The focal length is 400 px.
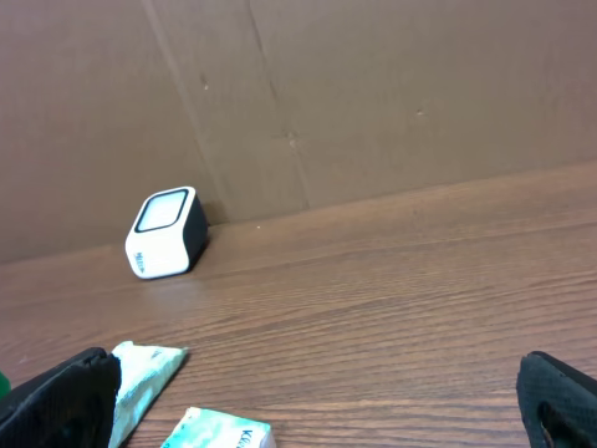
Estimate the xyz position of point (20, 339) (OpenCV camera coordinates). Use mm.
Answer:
(-362, 150, 549)

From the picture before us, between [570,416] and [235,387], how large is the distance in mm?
320

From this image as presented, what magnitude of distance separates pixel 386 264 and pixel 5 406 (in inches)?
16.20

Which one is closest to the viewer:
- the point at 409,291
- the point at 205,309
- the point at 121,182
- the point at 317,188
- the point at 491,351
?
the point at 491,351

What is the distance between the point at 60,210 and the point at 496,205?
2.484 feet

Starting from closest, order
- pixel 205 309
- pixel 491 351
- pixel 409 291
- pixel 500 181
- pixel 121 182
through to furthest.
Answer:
1. pixel 491 351
2. pixel 409 291
3. pixel 205 309
4. pixel 500 181
5. pixel 121 182

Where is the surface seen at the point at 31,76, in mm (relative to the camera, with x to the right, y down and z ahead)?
(-422, -234, 664)

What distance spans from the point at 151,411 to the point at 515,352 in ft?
1.013

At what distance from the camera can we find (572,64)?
48.3 centimetres

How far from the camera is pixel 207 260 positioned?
598mm

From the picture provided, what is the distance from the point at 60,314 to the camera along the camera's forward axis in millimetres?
578

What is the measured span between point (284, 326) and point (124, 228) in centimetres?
48.3

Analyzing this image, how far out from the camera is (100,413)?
92 millimetres

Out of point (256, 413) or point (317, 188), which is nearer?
point (256, 413)

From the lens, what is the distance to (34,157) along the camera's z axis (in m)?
0.740

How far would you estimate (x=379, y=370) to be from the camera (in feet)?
1.061

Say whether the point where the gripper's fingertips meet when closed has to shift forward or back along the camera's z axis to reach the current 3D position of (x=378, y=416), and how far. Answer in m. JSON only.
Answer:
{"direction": "forward", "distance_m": 0.193}

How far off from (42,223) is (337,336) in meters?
0.695

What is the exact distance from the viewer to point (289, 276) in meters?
0.492

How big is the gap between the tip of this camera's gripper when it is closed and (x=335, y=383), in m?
0.250

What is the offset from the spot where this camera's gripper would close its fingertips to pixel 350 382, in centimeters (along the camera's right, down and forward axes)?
(3.5, 9.3, 22.7)

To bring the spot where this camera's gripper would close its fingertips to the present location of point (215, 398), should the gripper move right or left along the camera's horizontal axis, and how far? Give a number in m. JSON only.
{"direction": "left", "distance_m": 0.077}

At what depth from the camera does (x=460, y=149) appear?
1.853ft

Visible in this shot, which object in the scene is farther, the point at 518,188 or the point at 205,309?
the point at 518,188

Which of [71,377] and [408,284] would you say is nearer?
[71,377]

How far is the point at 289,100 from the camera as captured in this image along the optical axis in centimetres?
58.8

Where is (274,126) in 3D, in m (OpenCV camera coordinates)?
(-0.035, -0.147, 0.611)
